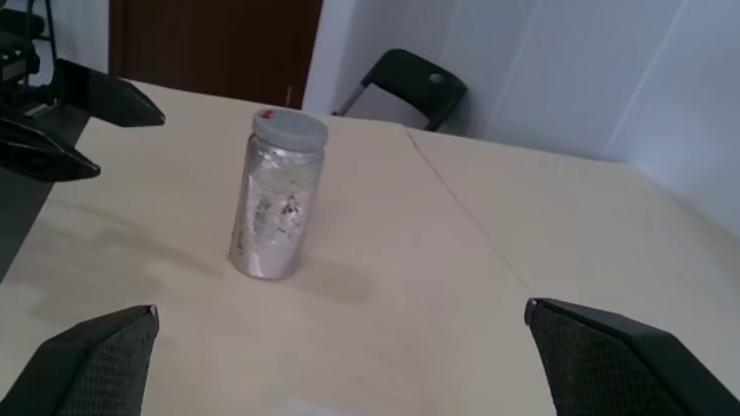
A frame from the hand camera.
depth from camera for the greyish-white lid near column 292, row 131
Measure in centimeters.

The depth is 33.5 cm.

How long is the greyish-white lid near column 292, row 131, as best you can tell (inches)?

It's 1.8 in long.

